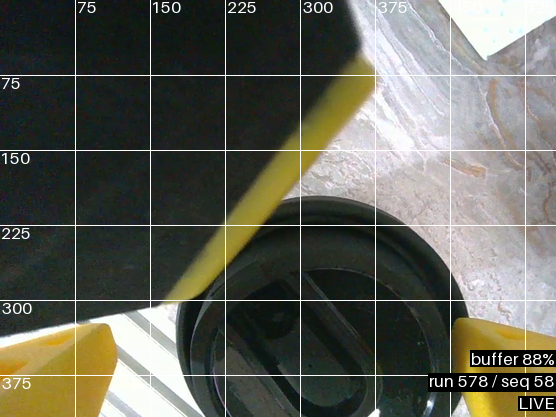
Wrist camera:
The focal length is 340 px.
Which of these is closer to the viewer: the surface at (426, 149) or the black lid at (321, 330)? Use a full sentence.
In this photo, of the surface at (426, 149) and the black lid at (321, 330), the one closer to the camera is the black lid at (321, 330).

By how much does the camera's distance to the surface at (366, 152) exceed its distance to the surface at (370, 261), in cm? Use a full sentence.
The extra depth of the surface at (366, 152) over the surface at (370, 261) is 11.7 centimeters.

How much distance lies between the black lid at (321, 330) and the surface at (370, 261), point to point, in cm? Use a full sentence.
Going straight from the black lid at (321, 330) to the surface at (370, 261) covers 2.1 centimeters.

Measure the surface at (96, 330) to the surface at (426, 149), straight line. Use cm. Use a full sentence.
As the crow flies, the surface at (96, 330) to the surface at (426, 149) is 18.4 centimeters.

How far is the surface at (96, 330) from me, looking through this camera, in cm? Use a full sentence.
In this image, the depth of the surface at (96, 330) is roughly 8.7 centimeters.

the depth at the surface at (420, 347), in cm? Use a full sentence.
Looking through the camera, the surface at (420, 347) is about 8.7 centimeters away.

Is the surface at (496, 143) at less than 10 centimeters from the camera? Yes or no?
no

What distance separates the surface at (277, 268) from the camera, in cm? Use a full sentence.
In camera coordinates, the surface at (277, 268) has a depth of 8.2 centimeters.

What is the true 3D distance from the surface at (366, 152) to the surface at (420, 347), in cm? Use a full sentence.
Going straight from the surface at (366, 152) to the surface at (420, 347) covers 13.4 centimeters.

